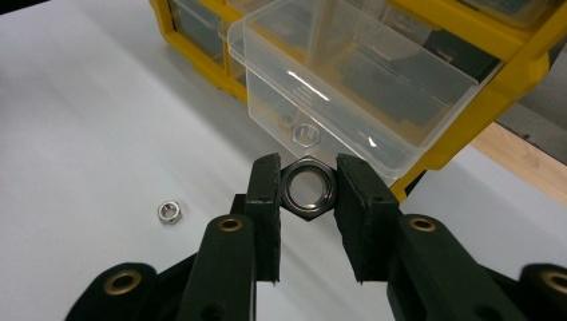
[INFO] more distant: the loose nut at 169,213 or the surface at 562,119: the surface at 562,119
